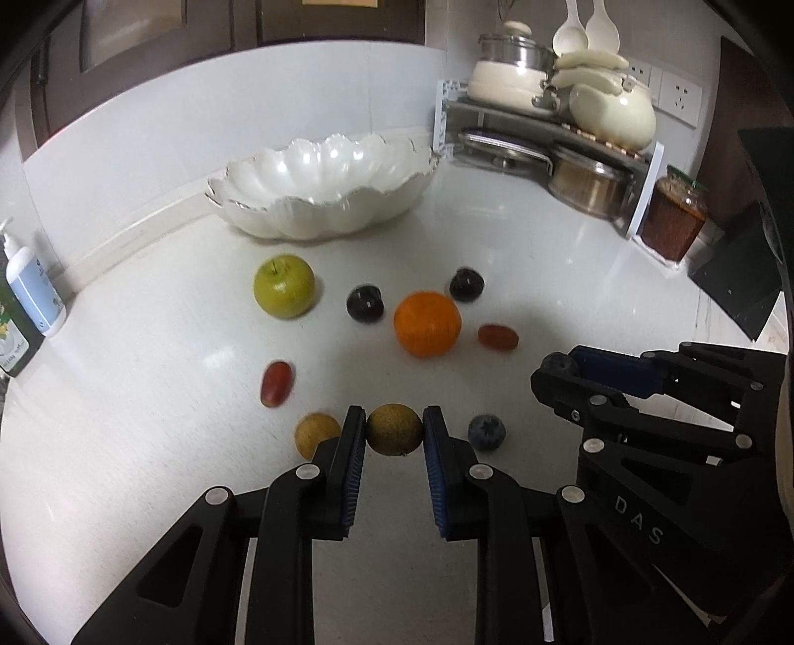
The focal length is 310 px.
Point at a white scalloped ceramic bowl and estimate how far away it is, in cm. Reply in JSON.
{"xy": [323, 189], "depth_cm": 39.9}
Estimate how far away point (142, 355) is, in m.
0.204
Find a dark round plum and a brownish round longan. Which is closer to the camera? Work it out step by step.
Dark round plum: at (365, 304), depth ≈ 21.6 cm
Brownish round longan: at (395, 429), depth ≈ 11.1 cm
Compare the depths: 11.1 < 21.6
Answer: brownish round longan
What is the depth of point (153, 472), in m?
0.140
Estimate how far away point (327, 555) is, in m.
0.123
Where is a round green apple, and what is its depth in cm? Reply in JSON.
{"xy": [284, 287], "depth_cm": 20.4}
